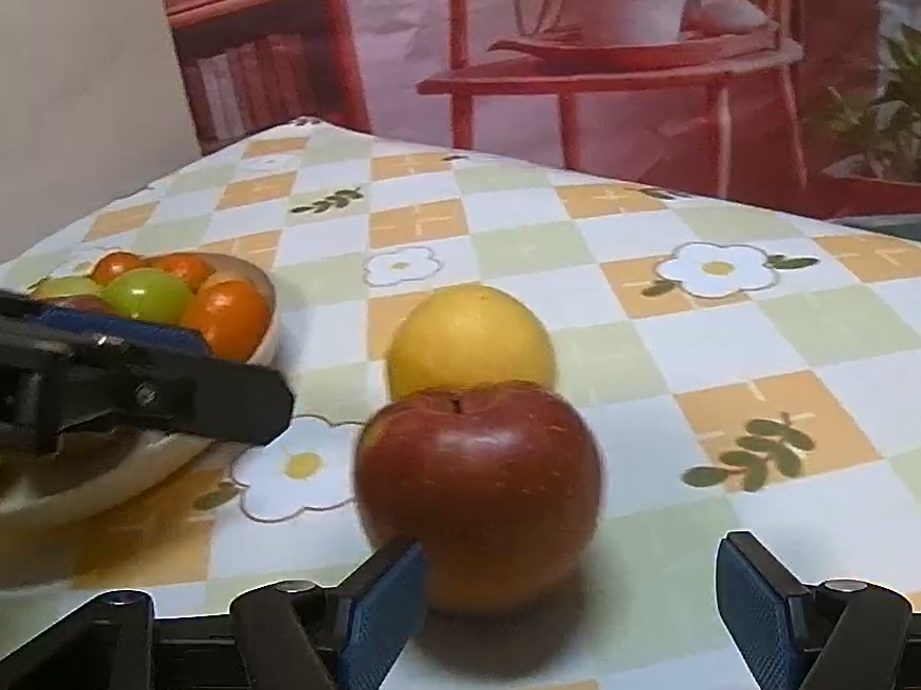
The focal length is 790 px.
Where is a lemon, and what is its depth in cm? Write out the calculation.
Location: (469, 335)
Edge pixels: (390, 344), (546, 334)
Size in pixels = √((546 - 390)² + (344 - 334)²) = 156 px
True size ≈ 4.9 cm
Distance from the camera = focal length × true size / size in pixels = 790 × 4.9 / 156 = 24.8 cm
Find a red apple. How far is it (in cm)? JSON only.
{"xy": [493, 472], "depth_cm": 17.4}
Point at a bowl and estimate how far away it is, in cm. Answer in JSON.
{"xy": [55, 501], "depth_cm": 21.8}
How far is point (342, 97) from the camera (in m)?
0.83
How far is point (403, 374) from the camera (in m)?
0.24
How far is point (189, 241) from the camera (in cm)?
44.5
